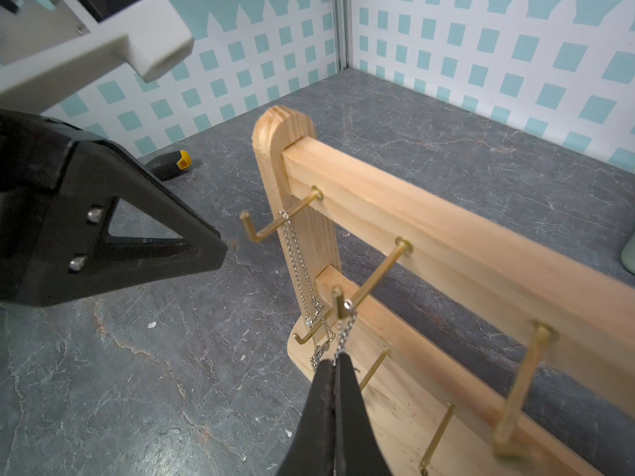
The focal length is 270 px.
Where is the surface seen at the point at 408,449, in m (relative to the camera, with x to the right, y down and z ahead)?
(0.064, 0.137, 0.185)

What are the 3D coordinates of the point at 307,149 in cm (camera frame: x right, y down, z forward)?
(-0.4, -3.5, 11.1)

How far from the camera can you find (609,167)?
0.33m

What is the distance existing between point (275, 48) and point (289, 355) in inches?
24.94

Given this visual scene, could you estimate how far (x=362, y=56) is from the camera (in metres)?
0.67

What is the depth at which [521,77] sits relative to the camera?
408 millimetres

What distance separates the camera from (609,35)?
1.019 ft

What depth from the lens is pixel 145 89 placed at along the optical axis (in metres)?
0.52

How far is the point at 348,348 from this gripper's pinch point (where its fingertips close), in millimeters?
111

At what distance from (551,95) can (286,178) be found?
49.9 cm

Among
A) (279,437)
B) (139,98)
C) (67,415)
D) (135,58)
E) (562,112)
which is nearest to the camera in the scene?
(135,58)

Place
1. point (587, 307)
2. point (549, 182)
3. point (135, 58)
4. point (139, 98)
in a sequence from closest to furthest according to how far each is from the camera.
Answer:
1. point (587, 307)
2. point (135, 58)
3. point (549, 182)
4. point (139, 98)

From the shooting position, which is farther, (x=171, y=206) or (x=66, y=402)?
(x=66, y=402)

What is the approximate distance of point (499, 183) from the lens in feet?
1.13

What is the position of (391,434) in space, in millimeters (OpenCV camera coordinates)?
(54, 132, 192)

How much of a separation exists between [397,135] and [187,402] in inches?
17.10

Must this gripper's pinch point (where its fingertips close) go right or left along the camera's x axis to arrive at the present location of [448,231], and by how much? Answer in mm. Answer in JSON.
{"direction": "right", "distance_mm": 33}

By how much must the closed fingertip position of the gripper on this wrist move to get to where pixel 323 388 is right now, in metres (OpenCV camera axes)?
(-0.004, -0.007, -0.018)

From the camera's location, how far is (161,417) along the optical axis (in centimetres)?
23.2

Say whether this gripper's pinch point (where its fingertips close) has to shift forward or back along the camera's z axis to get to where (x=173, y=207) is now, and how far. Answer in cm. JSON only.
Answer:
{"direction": "forward", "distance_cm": 4.3}

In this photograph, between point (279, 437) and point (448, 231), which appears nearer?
point (448, 231)

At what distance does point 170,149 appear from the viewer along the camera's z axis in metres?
0.51

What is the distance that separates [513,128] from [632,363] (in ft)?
1.55

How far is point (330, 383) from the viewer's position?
0.08 metres

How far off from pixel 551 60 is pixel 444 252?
493 millimetres

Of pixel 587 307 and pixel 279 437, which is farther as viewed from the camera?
pixel 279 437

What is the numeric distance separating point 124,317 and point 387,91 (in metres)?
0.57
